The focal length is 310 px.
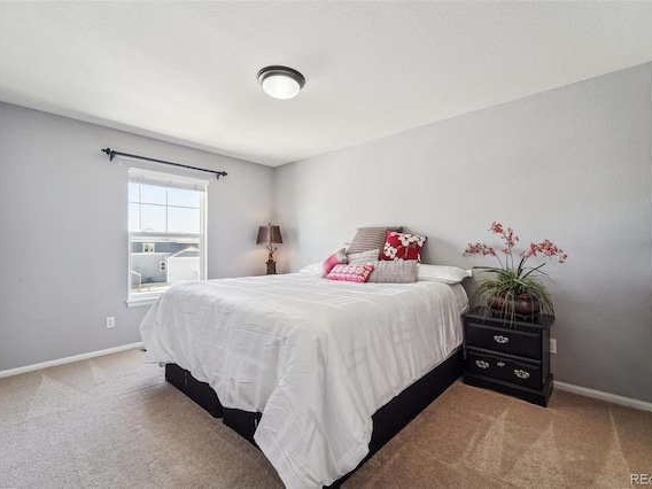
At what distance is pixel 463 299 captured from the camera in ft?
8.67

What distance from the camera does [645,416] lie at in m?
1.94

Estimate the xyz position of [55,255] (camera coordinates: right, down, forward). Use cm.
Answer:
(-258, 10, 303)

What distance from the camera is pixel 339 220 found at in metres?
4.01

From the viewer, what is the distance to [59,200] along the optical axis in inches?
120

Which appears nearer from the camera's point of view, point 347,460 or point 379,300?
point 347,460

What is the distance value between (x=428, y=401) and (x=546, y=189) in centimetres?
192

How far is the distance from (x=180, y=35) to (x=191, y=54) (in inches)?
7.1

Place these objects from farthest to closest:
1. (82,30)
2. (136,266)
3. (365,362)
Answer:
(136,266) > (82,30) > (365,362)

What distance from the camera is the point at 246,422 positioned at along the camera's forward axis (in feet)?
5.67

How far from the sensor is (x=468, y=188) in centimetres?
286

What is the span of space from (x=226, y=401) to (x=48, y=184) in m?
2.83

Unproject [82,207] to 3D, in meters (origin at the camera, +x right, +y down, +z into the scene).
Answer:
(-2.45, -0.38, 3.18)

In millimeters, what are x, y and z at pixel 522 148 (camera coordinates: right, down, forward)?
(1693, -822, 2556)

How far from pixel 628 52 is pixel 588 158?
0.69 meters

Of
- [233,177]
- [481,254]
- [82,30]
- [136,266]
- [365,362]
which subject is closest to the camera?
[365,362]

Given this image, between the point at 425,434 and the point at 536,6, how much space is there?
2.46m

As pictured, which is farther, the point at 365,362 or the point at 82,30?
the point at 82,30

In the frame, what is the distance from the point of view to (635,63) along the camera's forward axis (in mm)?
2056

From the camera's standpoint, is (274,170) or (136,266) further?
(274,170)

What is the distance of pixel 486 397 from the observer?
2218mm

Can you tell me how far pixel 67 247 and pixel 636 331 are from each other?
4.86m

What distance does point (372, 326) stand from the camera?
1635 millimetres
